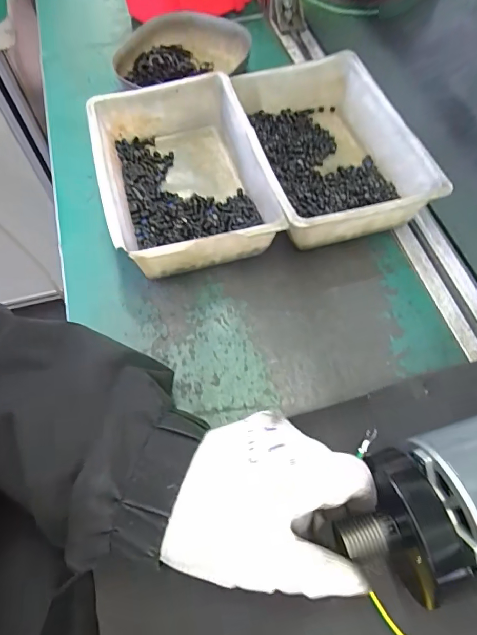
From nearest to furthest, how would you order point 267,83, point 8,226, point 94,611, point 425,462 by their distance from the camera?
point 425,462, point 94,611, point 267,83, point 8,226

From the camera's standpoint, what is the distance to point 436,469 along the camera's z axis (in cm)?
21.5

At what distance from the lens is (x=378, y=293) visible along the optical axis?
0.343 metres

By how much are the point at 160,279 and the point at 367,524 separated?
0.802 feet

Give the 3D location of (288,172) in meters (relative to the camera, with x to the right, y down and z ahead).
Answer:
(0.048, -0.141, 0.389)

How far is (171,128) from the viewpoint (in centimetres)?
43.3

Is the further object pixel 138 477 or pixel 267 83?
pixel 267 83

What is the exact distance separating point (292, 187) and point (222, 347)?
16.7cm

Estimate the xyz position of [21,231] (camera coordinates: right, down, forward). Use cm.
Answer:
(-41.7, -16.6, 77.2)

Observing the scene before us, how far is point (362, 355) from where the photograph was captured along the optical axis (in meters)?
0.319

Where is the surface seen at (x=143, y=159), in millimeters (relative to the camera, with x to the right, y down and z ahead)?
(-99, -166, 420)

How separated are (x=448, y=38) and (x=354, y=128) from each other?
203mm

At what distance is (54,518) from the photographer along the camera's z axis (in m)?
0.205

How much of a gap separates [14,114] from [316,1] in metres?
0.499

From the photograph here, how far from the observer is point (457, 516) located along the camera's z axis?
0.211m

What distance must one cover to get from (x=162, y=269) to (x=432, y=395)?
0.231 metres

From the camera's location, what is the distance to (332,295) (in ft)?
1.138

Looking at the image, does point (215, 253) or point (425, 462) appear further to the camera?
point (215, 253)

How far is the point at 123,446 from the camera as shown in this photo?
204mm

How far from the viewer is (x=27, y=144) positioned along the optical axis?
702mm

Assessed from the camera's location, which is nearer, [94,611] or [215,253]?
[94,611]

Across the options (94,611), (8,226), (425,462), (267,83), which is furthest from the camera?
(8,226)

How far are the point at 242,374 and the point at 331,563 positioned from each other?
144 millimetres
